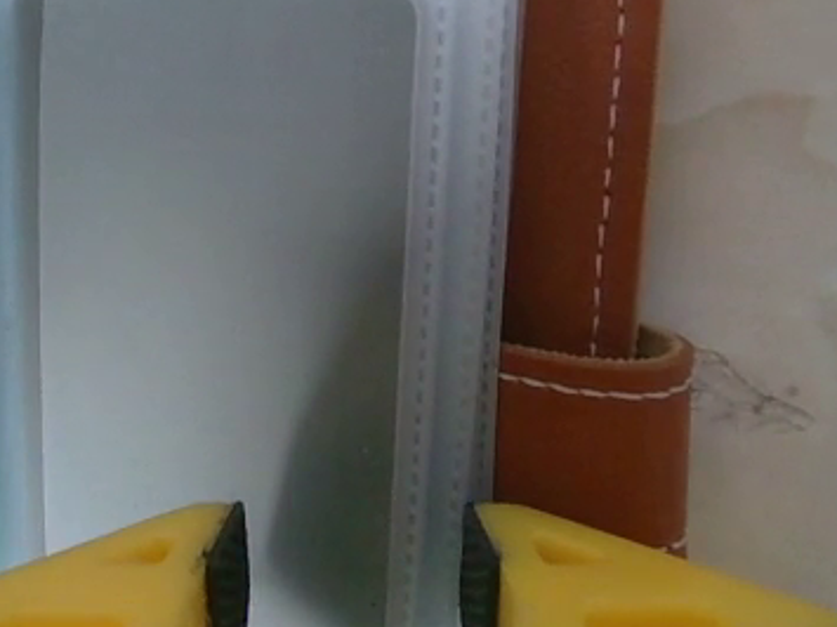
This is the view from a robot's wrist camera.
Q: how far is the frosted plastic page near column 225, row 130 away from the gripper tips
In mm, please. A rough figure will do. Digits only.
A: 44
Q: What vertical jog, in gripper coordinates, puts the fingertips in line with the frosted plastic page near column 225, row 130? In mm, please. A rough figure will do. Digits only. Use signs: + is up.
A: 37
